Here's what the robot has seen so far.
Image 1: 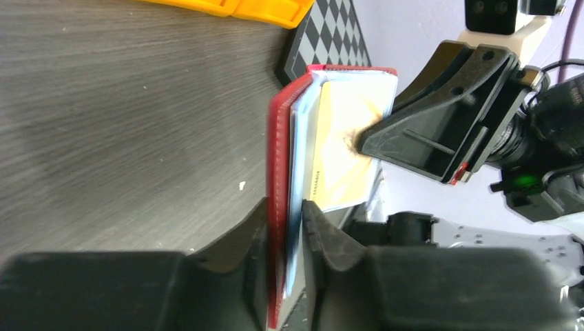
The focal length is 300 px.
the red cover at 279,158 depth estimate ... 0.107 meters
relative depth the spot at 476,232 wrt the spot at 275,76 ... 0.108 meters
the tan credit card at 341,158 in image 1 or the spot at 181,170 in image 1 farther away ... the spot at 181,170 in image 1
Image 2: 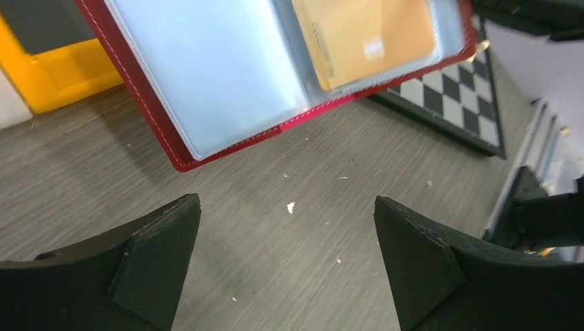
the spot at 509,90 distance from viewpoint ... 0.513 meters
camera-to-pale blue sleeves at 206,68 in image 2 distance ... 0.124 meters
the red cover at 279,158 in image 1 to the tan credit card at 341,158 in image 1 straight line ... 0.092 meters
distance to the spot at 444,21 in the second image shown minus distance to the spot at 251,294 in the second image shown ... -0.089 meters
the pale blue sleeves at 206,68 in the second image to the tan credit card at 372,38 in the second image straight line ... 0.072 meters
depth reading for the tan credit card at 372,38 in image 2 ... 0.128 meters
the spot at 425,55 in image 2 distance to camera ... 0.130 meters
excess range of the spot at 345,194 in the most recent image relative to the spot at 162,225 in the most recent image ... 0.175 meters
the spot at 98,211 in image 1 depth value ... 0.182 meters
